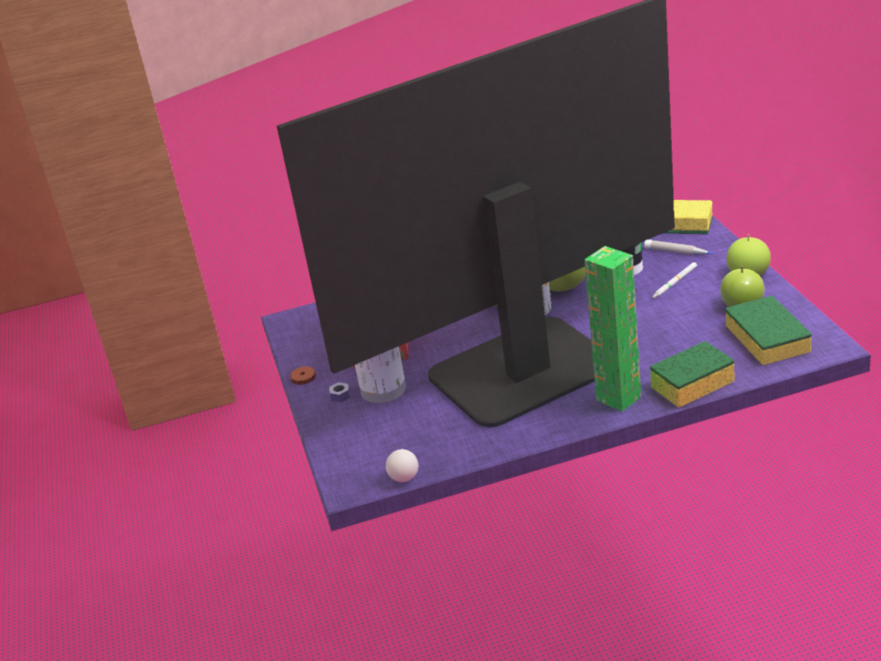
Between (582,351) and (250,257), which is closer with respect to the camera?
(582,351)

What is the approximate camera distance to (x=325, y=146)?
1394mm

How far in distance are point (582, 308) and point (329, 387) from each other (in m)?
0.390

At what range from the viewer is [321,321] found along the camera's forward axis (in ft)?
4.891

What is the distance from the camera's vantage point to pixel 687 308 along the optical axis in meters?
1.772

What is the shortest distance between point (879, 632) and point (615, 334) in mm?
1057

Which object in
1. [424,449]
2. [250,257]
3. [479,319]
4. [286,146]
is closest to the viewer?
[286,146]

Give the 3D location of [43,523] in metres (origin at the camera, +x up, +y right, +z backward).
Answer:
(-0.438, -0.900, -2.822)

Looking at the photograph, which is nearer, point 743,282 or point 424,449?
point 424,449

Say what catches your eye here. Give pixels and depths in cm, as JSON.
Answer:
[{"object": "sponge", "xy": [692, 217], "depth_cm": 193.2}]

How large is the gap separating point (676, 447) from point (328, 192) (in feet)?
5.033

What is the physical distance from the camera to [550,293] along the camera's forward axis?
185.6 cm

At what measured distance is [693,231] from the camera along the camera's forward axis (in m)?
1.944

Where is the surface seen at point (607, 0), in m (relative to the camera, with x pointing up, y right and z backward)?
(1.410, 0.712, -5.319)

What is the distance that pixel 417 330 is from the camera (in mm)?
1568

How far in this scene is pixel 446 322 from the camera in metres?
1.587

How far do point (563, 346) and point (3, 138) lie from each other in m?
2.273

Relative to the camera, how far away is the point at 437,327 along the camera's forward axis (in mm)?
1582
